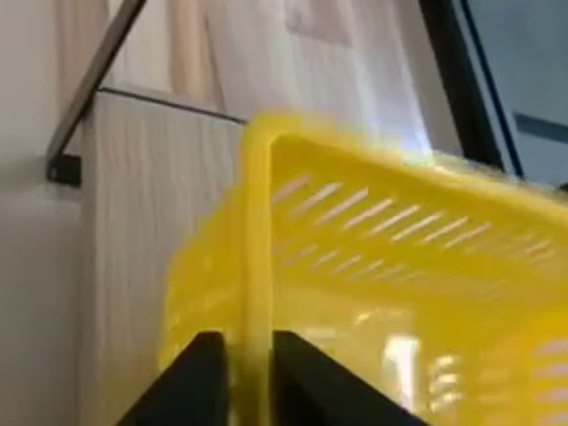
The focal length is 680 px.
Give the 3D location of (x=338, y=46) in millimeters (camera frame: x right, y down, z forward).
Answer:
(23, -75, 318)

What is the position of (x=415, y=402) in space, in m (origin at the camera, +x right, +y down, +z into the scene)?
(0.036, 0.053, 0.194)

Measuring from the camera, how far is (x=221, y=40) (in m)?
0.280

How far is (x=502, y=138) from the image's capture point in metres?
0.309

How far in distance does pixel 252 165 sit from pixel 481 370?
12.1 cm

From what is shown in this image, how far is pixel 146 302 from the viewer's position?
165 millimetres

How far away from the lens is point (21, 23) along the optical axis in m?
0.232

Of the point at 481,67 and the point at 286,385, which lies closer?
the point at 286,385

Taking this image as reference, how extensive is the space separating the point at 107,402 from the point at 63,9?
0.515 ft

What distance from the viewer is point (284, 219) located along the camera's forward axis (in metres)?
0.156

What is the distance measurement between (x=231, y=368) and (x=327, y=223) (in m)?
0.065

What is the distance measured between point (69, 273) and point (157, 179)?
0.047 m

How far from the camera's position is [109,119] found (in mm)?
183

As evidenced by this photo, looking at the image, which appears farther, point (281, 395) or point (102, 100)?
point (102, 100)

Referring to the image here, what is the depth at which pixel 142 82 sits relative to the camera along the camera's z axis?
25.0 cm

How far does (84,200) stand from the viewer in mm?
174

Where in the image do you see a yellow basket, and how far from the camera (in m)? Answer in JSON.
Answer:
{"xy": [514, 333], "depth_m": 0.210}

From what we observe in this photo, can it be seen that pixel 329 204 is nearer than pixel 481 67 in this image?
Yes
